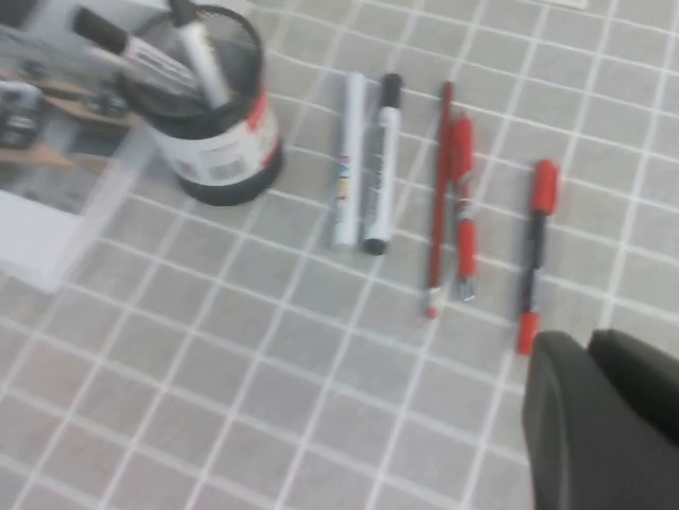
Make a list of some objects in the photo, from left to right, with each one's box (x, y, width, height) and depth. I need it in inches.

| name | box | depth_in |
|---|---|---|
| white marker | [71, 7, 130, 84] | 15.1 |
| white marker | [168, 0, 62, 107] | 15.4 |
| white marker | [333, 72, 33, 177] | 16.8 |
| white marker | [363, 74, 40, 181] | 16.6 |
| red pencil | [428, 82, 25, 237] | 16.1 |
| red pen | [451, 115, 25, 186] | 17.8 |
| red and black pen | [518, 160, 41, 195] | 17.1 |

